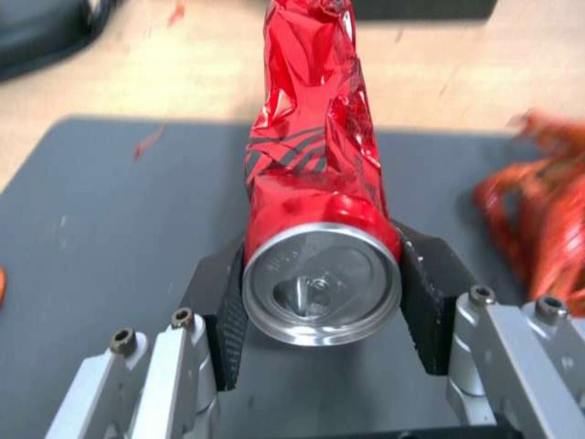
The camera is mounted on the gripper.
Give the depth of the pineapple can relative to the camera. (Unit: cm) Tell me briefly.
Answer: I'd need a view that shows the pineapple can, and this one doesn't.
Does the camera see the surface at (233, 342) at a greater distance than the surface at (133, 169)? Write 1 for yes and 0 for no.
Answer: 0
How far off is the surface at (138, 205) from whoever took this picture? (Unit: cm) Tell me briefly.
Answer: From the viewpoint of this photo, the surface at (138, 205) is 17.1 cm away.
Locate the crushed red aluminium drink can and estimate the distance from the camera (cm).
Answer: (317, 200), 8.8 cm
